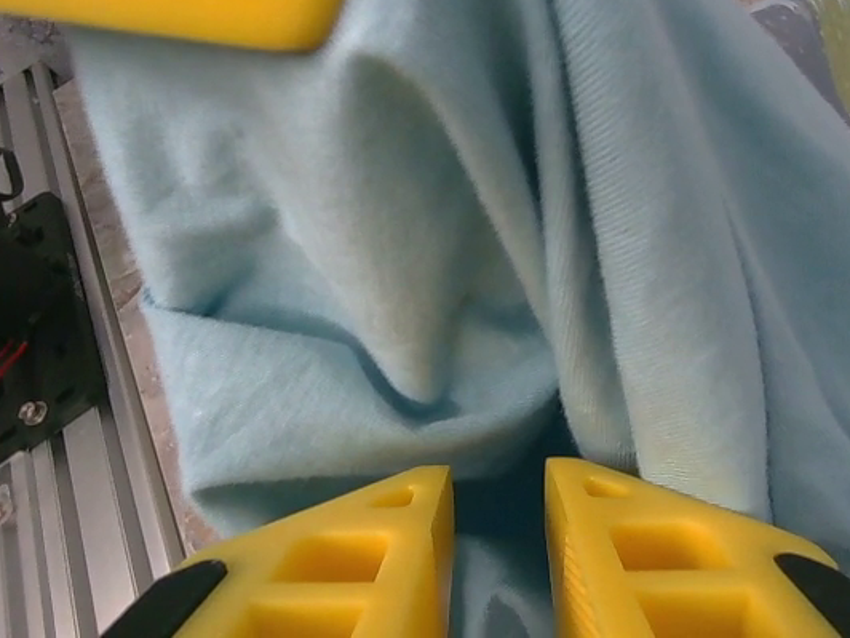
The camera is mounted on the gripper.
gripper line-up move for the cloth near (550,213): right 0.006 meters, then up 0.044 meters
